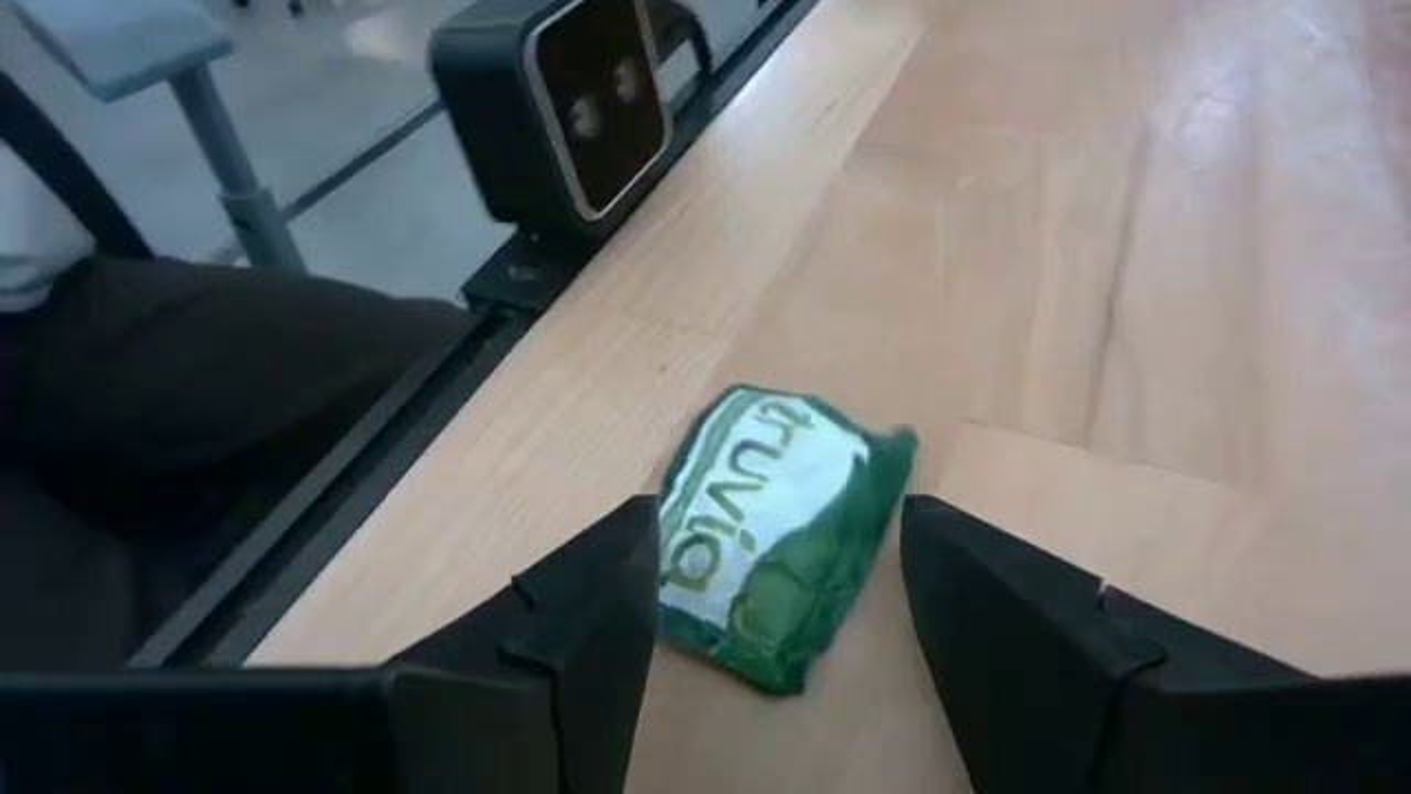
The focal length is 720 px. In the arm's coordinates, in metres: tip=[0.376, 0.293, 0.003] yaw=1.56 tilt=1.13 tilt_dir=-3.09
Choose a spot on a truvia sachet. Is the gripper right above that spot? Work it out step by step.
Truvia sachet: at (777, 537)
Where the gripper would land: (778, 522)
Offset right in the picture ≈ 0.000 m
Offset up in the picture ≈ -0.005 m
Picture right, in the arm's axes = (cos(yaw), sin(yaw)) = (cos(1.56), sin(1.56)) = (0.011, 1.000)
Picture up, in the arm's axes = (-sin(yaw), cos(yaw)) = (-1.000, 0.011)
Move = offset right * picture right + offset up * picture up = 0.000 * (0.011, 1.000) + (-0.005) * (-1.000, 0.011) = (0.005, 0.000) m
New position = tip + move = (0.376, 0.293) + (0.005, 0.000) = (0.381, 0.293) m
Length of the move = sqrt(0.005^2 + 0.000^2) = 0.005 m
Lined up (within 0.02 m)? 0.005 < 0.02, so yes
